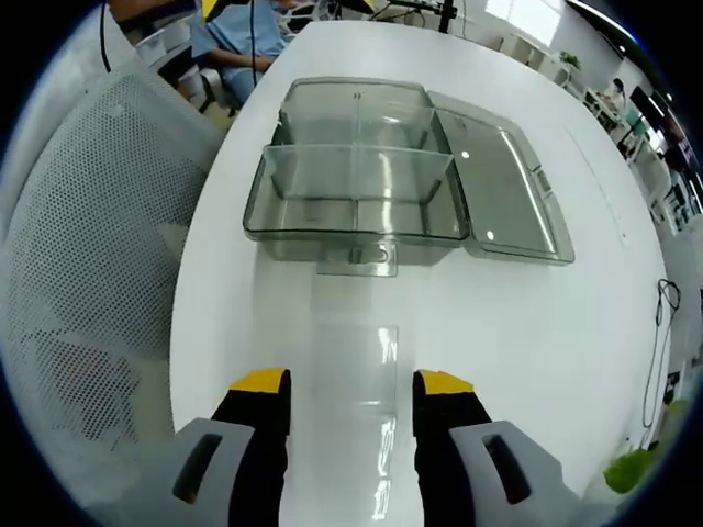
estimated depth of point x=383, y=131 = 18.7 centimetres.
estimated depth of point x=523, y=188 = 15.1 centimetres.
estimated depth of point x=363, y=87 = 15.8 centimetres.
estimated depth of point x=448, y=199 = 12.8 centimetres.
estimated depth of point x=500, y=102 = 23.7 centimetres.
